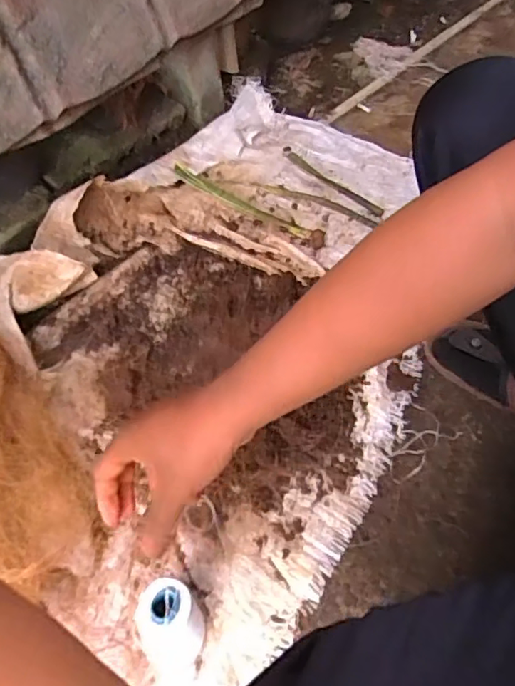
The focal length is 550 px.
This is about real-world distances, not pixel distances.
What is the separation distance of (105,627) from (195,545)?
10.8cm

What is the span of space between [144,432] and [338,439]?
12.70 inches

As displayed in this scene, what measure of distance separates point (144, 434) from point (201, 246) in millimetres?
477

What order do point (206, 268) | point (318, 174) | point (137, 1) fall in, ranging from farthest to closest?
point (318, 174)
point (206, 268)
point (137, 1)

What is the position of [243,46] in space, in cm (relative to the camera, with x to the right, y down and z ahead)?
(-3.3, -63.4, 109.5)

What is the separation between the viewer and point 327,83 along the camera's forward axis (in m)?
1.07

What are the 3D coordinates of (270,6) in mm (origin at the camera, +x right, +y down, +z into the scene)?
(21, -663, 990)

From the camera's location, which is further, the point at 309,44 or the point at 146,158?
the point at 309,44

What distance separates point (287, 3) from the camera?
100.0cm

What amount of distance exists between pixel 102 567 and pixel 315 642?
0.41 meters

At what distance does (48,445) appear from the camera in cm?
69.7

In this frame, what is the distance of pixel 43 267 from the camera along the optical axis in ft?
2.67

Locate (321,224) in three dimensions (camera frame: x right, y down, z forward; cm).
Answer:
(10.7, -20.0, 89.9)

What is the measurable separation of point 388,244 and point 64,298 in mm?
588

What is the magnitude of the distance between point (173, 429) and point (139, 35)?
1.749ft

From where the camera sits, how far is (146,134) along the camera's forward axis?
3.146 feet

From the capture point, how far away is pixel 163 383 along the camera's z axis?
2.515 ft

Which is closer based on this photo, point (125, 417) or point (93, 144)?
point (125, 417)

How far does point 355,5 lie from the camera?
3.848ft

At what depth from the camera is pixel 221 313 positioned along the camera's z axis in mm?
793

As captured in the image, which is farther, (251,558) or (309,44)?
(309,44)

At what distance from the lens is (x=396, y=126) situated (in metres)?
1.00

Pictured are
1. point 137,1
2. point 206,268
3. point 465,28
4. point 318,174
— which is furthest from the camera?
point 465,28
